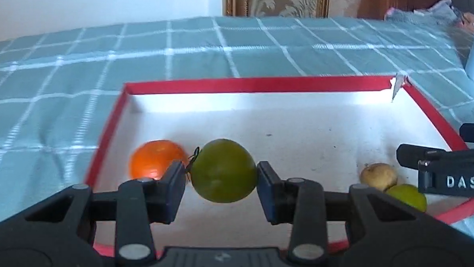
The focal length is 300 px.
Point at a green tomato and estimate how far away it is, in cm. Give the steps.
Location: (224, 169)
Edges: (207, 200), (241, 146)
Size in pixels = sqrt((241 - 207)^2 + (200 - 146)^2) = 64 px
True size ≈ 3.0 cm
Distance from the camera = focal length * true size / size in pixels = 300 * 3.0 / 64 = 14.1 cm
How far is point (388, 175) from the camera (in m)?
0.19
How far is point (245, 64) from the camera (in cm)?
41.4
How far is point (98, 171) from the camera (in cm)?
19.9
